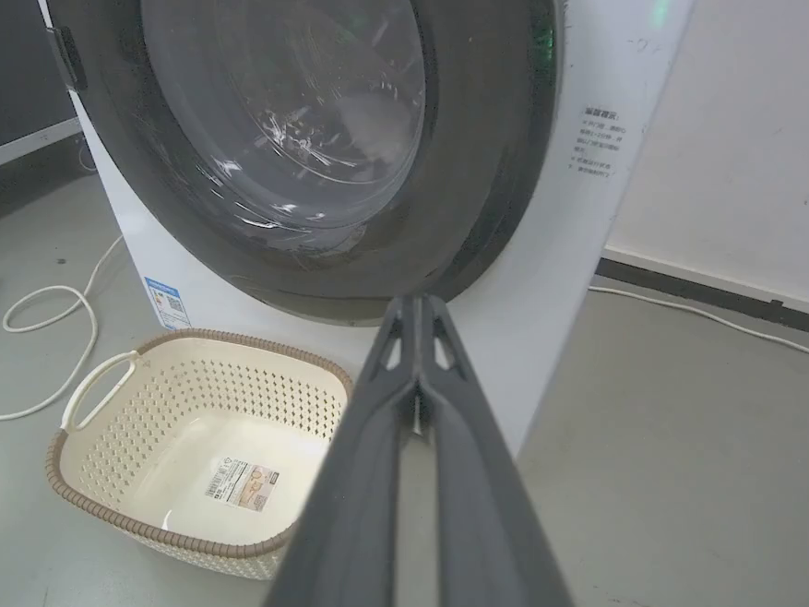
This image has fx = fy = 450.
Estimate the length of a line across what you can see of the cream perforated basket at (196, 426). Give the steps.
Real size ≈ 25.7 cm
Edge pixels: (147, 544), (236, 335)
Apparent size = √((236 - 147)² + (544 - 335)²) = 227 px
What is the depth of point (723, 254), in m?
0.83
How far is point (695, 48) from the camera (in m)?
0.68
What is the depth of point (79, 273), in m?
0.91
